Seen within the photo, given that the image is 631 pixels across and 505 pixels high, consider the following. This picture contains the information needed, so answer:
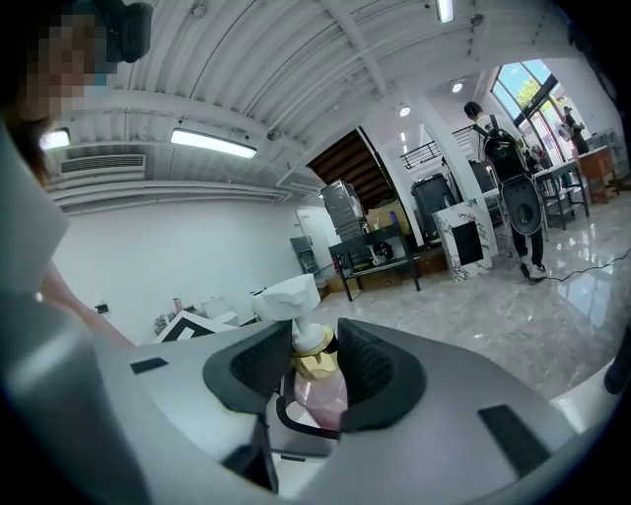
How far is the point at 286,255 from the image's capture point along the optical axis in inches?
139.72

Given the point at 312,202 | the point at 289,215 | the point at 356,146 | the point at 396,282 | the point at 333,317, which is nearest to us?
the point at 333,317

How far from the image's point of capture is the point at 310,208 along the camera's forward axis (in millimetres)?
4919

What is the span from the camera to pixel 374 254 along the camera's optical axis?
195.2 cm

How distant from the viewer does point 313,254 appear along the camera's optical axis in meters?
4.071

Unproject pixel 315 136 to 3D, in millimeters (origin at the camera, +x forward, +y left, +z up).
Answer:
(2338, 21, 2008)

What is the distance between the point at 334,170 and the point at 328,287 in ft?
8.316

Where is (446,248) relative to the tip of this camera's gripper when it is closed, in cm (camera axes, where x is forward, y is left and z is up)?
(126.9, -147.4, 4.8)

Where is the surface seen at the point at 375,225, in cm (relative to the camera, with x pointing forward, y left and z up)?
(199.1, -82.2, 31.2)

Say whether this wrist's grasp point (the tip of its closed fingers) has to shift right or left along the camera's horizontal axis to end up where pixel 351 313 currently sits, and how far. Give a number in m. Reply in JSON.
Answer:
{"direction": "right", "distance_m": 0.428}

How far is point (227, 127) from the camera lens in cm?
152.4

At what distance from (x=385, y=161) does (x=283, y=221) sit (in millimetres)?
2712

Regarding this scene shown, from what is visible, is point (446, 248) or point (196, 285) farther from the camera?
point (196, 285)

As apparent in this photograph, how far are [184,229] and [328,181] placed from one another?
303.9 centimetres

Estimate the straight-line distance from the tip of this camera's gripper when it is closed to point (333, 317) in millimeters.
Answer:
1842

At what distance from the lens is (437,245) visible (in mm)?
1847

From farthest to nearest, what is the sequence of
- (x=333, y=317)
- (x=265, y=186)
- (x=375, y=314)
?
(x=265, y=186) → (x=333, y=317) → (x=375, y=314)

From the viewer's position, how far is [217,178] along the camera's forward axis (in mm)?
2413

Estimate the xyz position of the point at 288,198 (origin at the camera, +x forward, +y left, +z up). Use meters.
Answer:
(4.193, 0.809, 1.427)

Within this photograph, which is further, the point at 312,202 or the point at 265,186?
the point at 312,202

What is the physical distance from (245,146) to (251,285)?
2.327 m

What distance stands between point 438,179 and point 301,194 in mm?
3583

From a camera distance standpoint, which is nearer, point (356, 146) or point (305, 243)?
point (356, 146)

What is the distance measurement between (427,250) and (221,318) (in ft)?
10.155

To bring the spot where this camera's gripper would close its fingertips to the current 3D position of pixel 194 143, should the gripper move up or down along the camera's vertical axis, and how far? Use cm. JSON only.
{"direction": "up", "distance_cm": 125.8}

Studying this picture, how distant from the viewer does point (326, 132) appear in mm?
2185

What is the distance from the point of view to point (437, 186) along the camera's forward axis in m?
1.712
